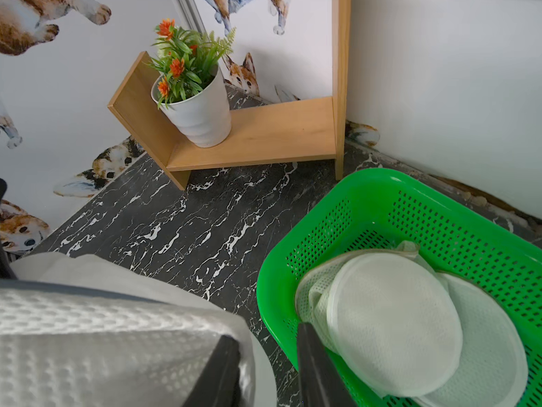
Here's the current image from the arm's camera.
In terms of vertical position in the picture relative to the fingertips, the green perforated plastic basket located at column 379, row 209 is further up.
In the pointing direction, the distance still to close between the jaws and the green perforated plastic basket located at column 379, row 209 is 28 centimeters.
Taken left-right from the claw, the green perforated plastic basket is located 17 centimeters to the right.
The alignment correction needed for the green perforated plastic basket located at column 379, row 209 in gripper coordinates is 17 centimeters to the right and 9 centimeters down.
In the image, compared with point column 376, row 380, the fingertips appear higher.
